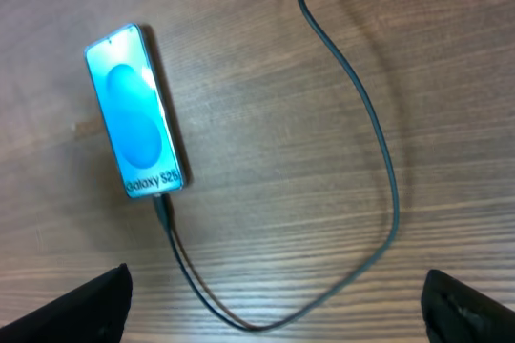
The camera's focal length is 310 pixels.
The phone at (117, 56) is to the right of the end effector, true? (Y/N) N
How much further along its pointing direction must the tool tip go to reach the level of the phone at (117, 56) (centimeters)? about 21.3 cm
